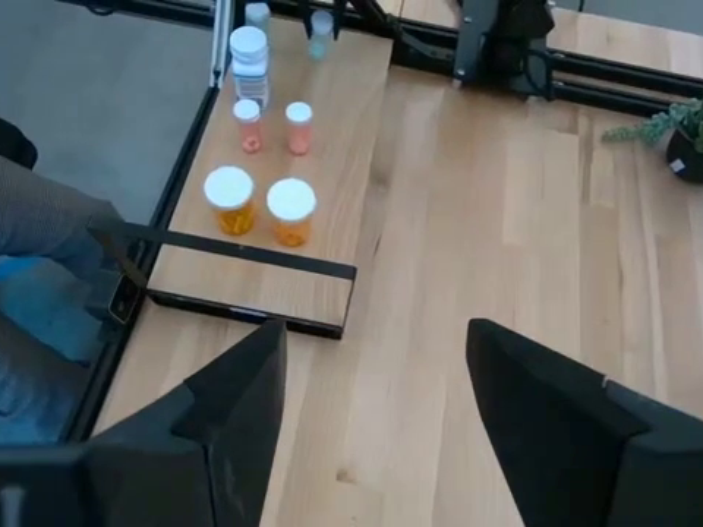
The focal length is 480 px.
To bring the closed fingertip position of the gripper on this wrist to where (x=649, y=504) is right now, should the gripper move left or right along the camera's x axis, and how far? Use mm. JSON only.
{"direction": "right", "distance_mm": 27}

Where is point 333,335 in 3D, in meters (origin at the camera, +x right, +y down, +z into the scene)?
(-0.019, 0.075, 0.490)

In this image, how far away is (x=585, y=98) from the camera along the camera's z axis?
664 mm

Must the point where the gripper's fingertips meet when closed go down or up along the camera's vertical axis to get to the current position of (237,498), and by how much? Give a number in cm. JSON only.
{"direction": "down", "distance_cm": 1.8}

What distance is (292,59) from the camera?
600 mm

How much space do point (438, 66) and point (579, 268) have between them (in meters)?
0.333

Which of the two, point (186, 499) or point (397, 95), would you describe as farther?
point (397, 95)

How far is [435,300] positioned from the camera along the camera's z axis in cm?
53.2

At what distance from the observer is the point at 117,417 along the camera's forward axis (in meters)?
0.454

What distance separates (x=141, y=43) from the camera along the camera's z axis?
1690 mm

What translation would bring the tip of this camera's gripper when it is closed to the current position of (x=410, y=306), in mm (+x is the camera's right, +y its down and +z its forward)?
(58, 30, 418)

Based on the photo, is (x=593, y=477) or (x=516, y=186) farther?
(x=516, y=186)

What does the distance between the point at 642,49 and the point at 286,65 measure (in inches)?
21.65

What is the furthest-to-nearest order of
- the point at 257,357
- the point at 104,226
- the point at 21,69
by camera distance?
the point at 21,69
the point at 104,226
the point at 257,357

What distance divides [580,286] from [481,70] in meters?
0.317

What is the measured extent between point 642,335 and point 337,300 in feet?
1.145

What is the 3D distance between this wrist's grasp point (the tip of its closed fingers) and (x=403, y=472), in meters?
0.395

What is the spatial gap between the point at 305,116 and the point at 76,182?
1249 millimetres

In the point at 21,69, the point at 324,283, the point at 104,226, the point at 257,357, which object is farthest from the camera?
the point at 21,69

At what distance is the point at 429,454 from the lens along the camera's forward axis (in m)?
0.466

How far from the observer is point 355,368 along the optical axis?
0.494 meters

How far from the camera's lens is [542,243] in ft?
1.886

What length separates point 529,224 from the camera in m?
0.584

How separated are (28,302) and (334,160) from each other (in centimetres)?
108.7

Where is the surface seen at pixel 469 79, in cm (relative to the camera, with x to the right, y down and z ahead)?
(16.0, -25.1, 64.4)

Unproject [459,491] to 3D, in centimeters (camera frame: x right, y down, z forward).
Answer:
(10.2, 21.7, 45.5)
